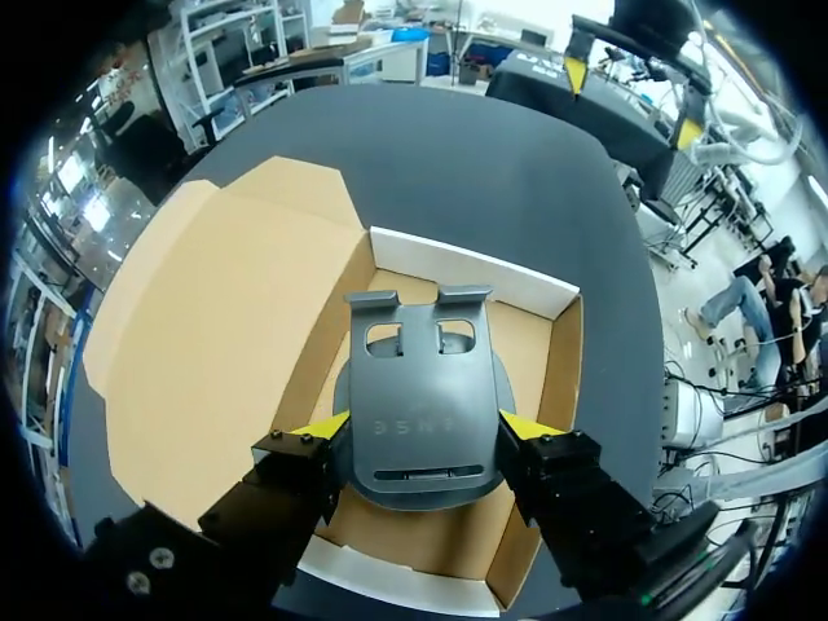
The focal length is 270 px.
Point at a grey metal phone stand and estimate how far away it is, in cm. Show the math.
Position in the image: (421, 403)
Opposite edges: (348, 401), (497, 396)
Apparent span = √((497 - 348)² + (401 - 396)²) = 149 px
Actual span ≈ 6.2 cm
Distance = focal length · actual span / apparent span = 270 · 6.2 / 149 = 11.2 cm
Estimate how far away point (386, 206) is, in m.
0.24
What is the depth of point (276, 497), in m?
0.06
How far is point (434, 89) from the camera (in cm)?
40.3
